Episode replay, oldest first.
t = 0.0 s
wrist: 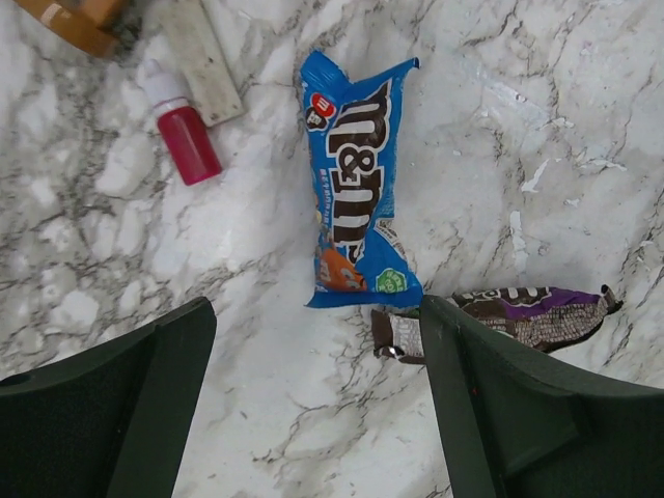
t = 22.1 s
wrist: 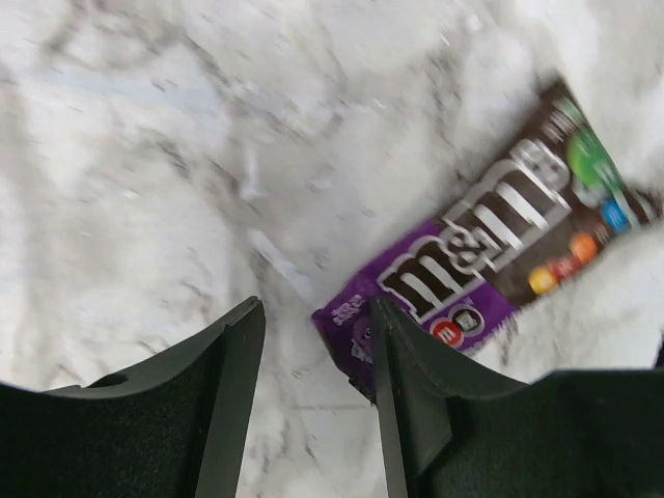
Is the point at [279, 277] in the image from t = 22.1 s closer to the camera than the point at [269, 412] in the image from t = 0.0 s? Yes.
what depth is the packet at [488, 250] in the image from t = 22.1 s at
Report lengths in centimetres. 13.1 centimeters.
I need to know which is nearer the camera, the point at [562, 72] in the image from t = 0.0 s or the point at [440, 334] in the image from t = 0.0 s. The point at [440, 334] in the image from t = 0.0 s.
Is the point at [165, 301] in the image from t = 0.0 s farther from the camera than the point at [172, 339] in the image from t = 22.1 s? Yes.
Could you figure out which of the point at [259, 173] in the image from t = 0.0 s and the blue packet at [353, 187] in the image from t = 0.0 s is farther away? The point at [259, 173] in the image from t = 0.0 s.
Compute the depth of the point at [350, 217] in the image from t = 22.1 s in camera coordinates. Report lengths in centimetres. 15.2 centimeters.
